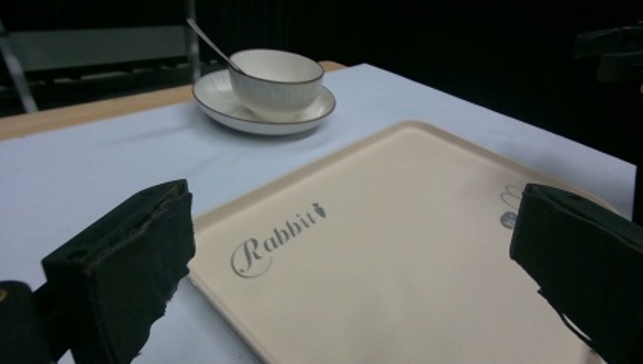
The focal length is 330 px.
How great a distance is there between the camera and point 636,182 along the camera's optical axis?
1.435 feet

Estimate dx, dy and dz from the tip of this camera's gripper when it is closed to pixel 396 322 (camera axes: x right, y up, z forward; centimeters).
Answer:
(4.0, -8.4, 10.2)

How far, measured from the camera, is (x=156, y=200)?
7.7cm

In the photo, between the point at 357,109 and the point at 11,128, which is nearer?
the point at 11,128

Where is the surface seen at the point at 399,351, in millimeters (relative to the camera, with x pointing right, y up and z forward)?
(47, -103, 199)

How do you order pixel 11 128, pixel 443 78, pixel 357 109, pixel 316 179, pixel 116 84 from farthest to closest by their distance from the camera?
pixel 116 84
pixel 443 78
pixel 357 109
pixel 11 128
pixel 316 179

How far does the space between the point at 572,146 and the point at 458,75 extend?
63.8 centimetres

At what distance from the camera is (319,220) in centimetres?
28.4

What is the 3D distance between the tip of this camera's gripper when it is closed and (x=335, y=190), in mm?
211

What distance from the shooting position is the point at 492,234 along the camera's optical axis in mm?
304

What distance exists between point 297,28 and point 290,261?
1588mm

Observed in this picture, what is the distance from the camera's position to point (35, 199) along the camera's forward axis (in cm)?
25.9

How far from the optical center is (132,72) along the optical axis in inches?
79.50

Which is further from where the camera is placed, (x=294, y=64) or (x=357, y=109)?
(x=357, y=109)

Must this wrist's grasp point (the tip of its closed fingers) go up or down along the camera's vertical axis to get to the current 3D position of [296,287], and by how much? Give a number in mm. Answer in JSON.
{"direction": "down", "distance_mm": 64}

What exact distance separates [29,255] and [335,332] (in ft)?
0.684

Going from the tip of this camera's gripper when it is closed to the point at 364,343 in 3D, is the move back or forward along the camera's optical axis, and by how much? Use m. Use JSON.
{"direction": "forward", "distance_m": 0.086}

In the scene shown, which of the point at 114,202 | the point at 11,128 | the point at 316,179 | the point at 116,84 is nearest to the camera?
the point at 114,202

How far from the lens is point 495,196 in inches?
14.06

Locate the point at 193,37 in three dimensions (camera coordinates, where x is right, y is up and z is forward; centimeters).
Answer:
(-66.4, 75.3, 169.7)

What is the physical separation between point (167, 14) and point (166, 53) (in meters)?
0.218

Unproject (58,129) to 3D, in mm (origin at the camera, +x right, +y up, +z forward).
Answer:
(-304, 61, 377)

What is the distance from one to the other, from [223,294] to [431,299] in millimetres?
144

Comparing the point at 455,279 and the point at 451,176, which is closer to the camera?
the point at 455,279

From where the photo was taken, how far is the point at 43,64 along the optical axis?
1.350m

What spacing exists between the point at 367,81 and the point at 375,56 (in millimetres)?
816

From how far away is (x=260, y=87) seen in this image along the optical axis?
355 mm
